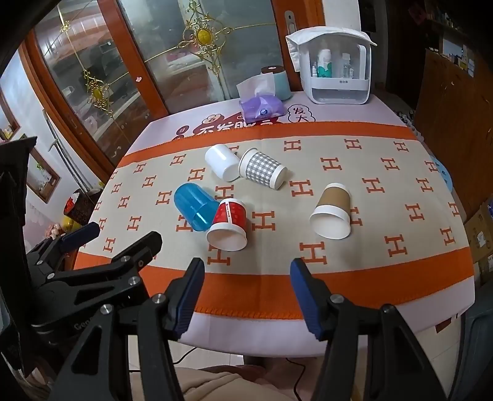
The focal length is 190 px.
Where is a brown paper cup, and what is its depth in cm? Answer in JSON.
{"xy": [331, 205], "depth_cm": 27.6}
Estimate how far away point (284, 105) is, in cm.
59.9
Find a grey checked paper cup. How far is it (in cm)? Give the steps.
Position in the image: (259, 167)
Edges: (257, 182), (268, 156)
Size in pixels = √((268 - 257)² + (182 - 156)²) = 28 px
Physical size ≈ 5.9 cm
Distance from the camera = focal length × physical size / size in pixels = 190 × 5.9 / 28 = 40.0 cm
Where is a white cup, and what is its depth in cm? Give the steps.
Position in the image: (223, 162)
Edges: (214, 172), (233, 152)
Size in pixels = √((233 - 214)² + (172 - 152)²) = 28 px
Physical size ≈ 6.2 cm
Distance from the camera = focal length × physical size / size in pixels = 190 × 6.2 / 28 = 42.1 cm
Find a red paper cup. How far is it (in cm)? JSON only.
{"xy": [226, 234], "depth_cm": 31.0}
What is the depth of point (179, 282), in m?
0.09
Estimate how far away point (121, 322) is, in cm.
6.2
